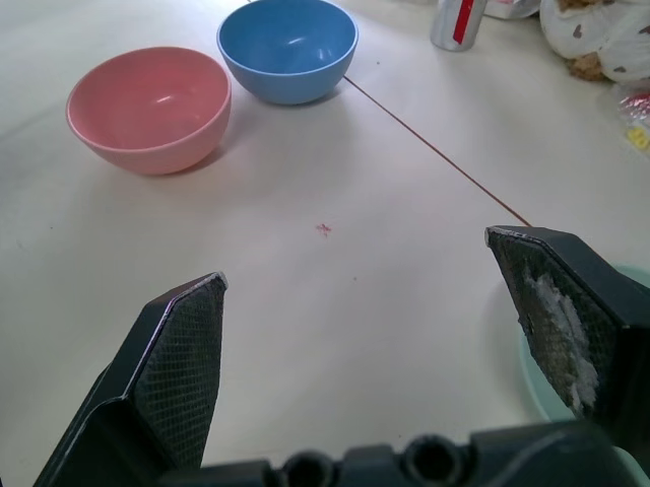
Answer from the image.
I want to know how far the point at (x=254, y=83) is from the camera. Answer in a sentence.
The z-distance from the camera to the point at (x=254, y=83) is 35.4 centimeters.
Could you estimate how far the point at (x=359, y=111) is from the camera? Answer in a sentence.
The point at (x=359, y=111) is at a depth of 39.4 centimeters.
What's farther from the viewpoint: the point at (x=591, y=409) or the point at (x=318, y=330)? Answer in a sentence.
Of the two, the point at (x=591, y=409) and the point at (x=318, y=330), the farther is the point at (x=318, y=330).
